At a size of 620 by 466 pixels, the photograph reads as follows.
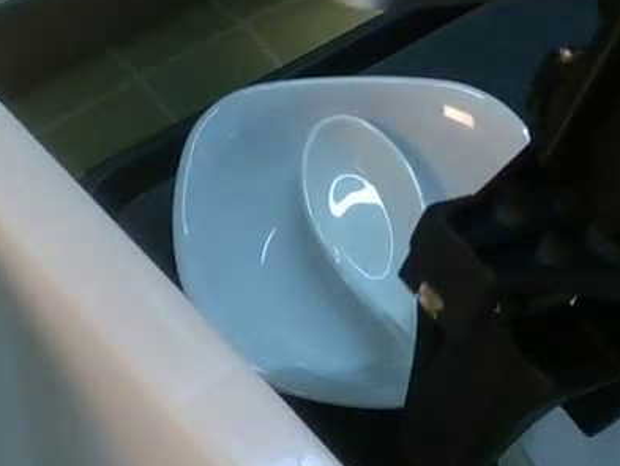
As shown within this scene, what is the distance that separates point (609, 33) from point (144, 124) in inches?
10.14

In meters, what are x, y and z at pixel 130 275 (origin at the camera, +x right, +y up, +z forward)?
(-0.038, -0.009, 0.308)

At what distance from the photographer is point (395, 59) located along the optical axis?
545mm

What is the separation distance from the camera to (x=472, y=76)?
54.4 centimetres

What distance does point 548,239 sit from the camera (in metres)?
0.295

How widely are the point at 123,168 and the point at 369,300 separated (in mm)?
100

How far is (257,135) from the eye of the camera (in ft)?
1.597

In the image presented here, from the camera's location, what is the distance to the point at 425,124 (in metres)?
0.502

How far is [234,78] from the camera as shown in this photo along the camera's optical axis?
0.539 m

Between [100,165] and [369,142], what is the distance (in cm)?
9.4

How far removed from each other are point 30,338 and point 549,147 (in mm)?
125

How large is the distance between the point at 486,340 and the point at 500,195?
0.108 ft

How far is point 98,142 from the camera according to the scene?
20.28 inches

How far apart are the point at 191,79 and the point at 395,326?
5.45 inches

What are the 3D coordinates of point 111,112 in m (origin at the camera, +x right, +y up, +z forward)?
(-0.073, 0.044, 0.523)

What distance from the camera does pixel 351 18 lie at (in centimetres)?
56.1

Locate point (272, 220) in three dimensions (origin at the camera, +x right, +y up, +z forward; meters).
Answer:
(-0.013, 0.004, 0.477)

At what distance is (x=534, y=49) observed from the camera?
0.554 meters
